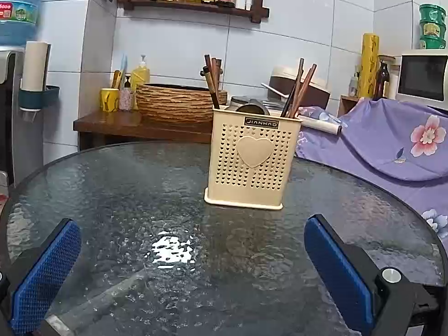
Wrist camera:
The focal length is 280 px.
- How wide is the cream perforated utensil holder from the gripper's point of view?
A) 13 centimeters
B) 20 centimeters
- A) 13 centimeters
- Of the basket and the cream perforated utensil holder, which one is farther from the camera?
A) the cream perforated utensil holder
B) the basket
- B) the basket
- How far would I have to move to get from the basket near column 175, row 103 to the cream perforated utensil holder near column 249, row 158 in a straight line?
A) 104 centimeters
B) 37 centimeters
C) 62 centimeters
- C) 62 centimeters
